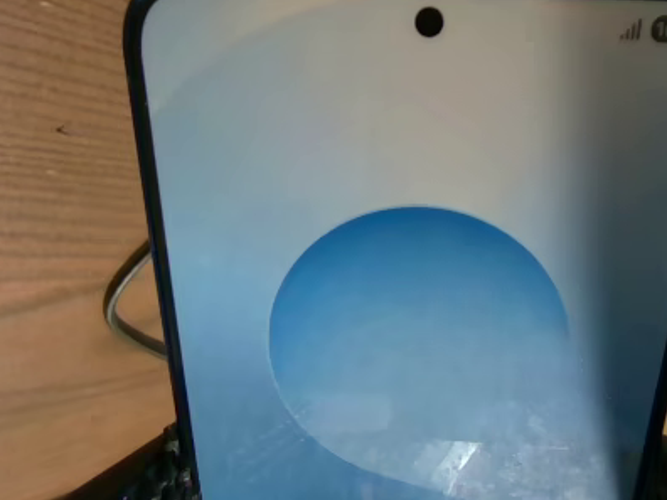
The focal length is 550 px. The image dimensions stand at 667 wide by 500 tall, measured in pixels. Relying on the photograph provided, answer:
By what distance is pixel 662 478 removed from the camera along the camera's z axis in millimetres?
77

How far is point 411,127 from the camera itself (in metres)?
0.067

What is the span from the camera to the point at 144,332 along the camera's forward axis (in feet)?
0.993

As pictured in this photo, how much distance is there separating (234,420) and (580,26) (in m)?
0.071

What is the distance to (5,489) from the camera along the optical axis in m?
0.325

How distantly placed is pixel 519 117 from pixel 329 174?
0.96 inches

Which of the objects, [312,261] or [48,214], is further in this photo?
[48,214]

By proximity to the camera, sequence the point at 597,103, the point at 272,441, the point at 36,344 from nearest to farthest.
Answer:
the point at 597,103 → the point at 272,441 → the point at 36,344

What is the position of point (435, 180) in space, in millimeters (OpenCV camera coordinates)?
(13, -9, 68)

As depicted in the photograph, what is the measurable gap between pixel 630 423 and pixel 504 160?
0.043m

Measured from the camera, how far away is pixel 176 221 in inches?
3.00

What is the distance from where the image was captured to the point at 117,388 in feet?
1.062

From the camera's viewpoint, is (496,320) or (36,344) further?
(36,344)

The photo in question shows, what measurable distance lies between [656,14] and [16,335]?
0.851 ft

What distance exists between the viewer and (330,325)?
3.03 inches

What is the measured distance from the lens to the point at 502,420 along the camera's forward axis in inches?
3.01

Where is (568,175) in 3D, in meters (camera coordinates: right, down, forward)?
(0.029, -0.009, 0.064)

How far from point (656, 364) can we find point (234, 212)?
0.200 ft

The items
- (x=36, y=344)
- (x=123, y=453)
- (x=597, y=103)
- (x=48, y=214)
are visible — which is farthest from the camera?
(x=123, y=453)

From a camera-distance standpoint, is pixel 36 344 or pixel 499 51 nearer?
pixel 499 51

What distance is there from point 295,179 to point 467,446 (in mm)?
46

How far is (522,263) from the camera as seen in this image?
0.069 meters

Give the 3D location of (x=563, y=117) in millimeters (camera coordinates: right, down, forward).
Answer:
(27, -16, 62)
